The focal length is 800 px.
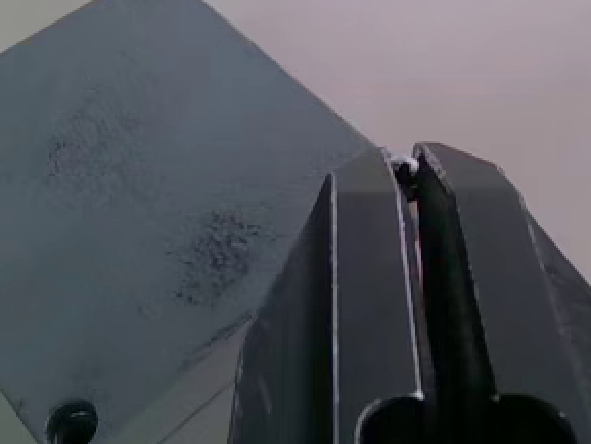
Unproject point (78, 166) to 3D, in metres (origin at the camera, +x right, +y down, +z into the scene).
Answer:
(-0.036, -0.009, 0.138)

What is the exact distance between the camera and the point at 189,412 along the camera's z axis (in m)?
0.130

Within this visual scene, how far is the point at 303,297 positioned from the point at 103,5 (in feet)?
0.348

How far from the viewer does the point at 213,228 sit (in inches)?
5.14

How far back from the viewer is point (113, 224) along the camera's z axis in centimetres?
13.2

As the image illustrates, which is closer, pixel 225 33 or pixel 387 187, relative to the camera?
pixel 387 187

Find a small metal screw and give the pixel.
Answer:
[397,164]

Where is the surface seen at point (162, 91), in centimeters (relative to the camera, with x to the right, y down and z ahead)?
(-2.4, -2.4, 14.6)

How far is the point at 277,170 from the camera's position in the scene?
0.444 feet

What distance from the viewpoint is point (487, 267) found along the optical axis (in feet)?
0.231

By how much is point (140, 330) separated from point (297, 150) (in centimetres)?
3.9

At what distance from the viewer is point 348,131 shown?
138mm

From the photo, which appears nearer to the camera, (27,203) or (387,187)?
(387,187)

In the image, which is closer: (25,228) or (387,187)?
(387,187)

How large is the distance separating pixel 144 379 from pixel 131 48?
0.065 metres

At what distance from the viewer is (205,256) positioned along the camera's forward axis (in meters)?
0.128

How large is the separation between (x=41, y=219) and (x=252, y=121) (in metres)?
0.038

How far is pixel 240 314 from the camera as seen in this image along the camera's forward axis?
0.122 metres
